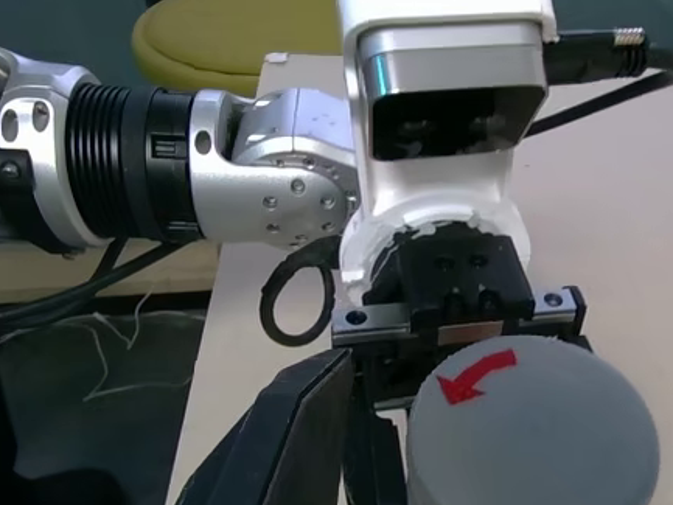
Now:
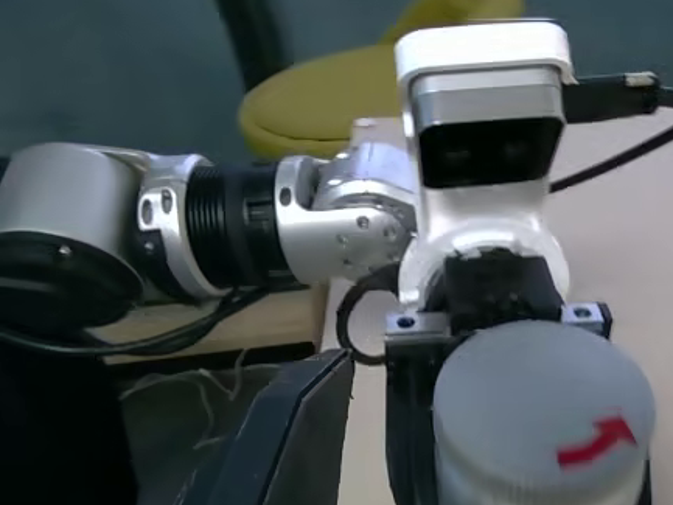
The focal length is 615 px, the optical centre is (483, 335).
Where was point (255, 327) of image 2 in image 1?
[160, 271]
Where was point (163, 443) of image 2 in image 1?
[50, 394]
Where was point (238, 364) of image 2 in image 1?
[138, 310]
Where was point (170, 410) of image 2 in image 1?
[57, 359]
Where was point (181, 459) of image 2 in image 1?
[70, 412]
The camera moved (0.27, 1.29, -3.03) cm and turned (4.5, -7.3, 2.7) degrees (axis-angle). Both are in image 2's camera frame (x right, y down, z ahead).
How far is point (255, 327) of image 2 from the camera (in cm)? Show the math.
Same point in image 1: (160, 271)
Lens distortion: small
Without the rotation = (160, 271) rotated by (-4.5, 7.3, -2.7) degrees = (254, 334)
Disparity in y = 334 - 327 = 7 px, too small to triangulate
Depth by eye ~ 113.2 cm
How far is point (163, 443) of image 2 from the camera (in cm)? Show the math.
Same point in image 1: (50, 394)
Lens distortion: small
Without the rotation = (50, 394) rotated by (-4.5, 7.3, -2.7) degrees = (158, 454)
Disparity in y = 454 - 443 = 11 px
Pixels from centre = 454 - 335 = 119 px
Depth = (focal length * move down - pixels from centre * move ahead) / disparity = (615 * 1.29 - 119 * (-3.03)) / 11 = (793.35 - (-360.57)) / 11 = 1153.92 / 11 = 104.9 cm
